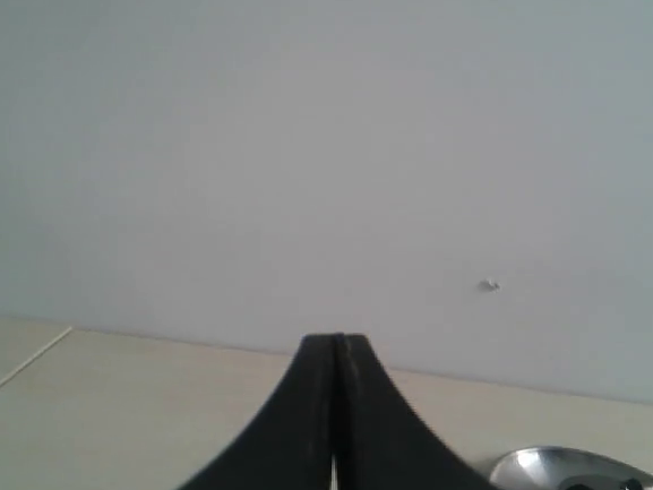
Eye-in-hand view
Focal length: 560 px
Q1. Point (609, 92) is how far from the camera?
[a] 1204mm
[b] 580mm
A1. [b]

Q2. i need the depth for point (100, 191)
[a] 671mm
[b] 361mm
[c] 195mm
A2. [a]

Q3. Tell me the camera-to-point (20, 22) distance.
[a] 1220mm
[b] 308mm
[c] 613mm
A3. [c]

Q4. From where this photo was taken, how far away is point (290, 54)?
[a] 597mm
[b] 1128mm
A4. [a]

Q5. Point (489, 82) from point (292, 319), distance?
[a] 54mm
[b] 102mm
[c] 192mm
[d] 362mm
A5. [d]

